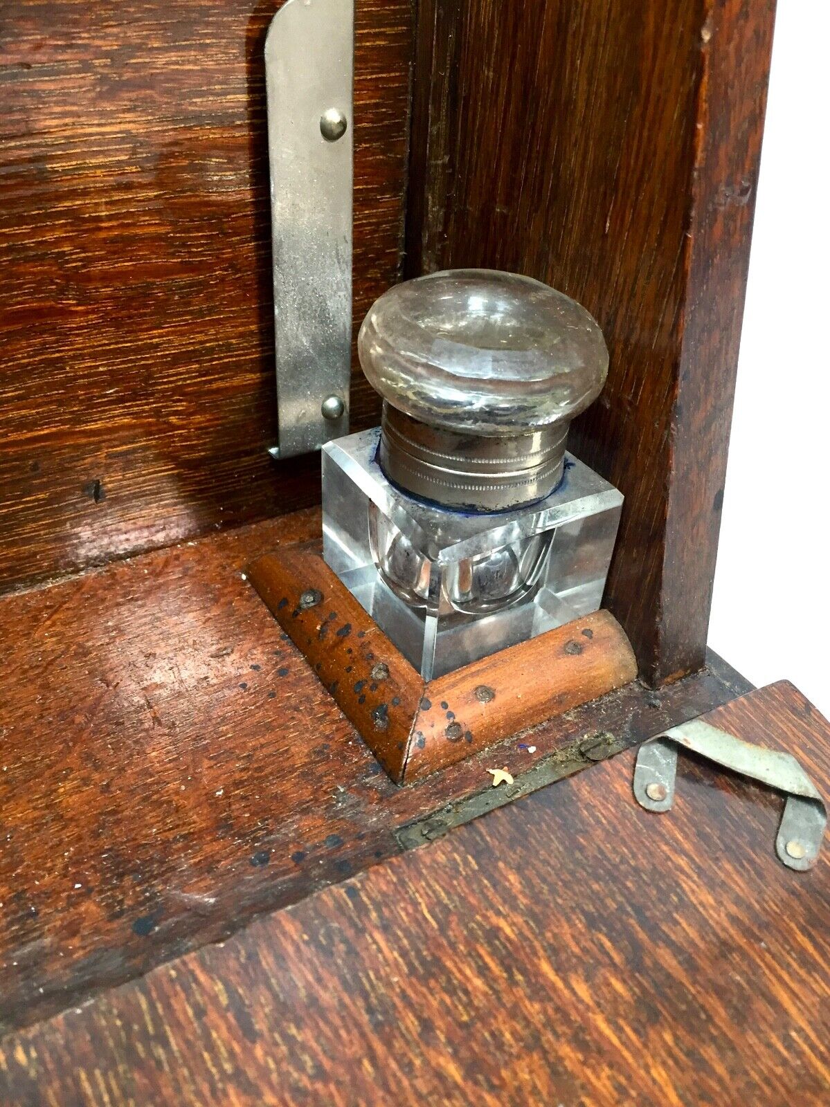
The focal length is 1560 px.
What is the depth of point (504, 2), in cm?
25.3
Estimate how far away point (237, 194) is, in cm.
26.7
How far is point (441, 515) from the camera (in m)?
0.250
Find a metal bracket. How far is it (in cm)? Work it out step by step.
Position in the image: (745, 763)
Edge pixels: (645, 743), (824, 822)
Size in pixels = √((824 − 645)² + (822 − 743)²) = 196 px
Actual size ≈ 3.0 cm
Distance from the camera = focal length × actual size / size in pixels = 1560 × 3.0 / 196 = 23.9 cm
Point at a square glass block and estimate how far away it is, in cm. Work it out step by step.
Position in the image: (462, 558)
Edge pixels: (322, 540), (604, 575)
Size in pixels = √((604 − 322)² + (575 − 540)²) = 284 px
Actual size ≈ 4.8 cm
Distance from the camera = focal length × actual size / size in pixels = 1560 × 4.8 / 284 = 26.4 cm
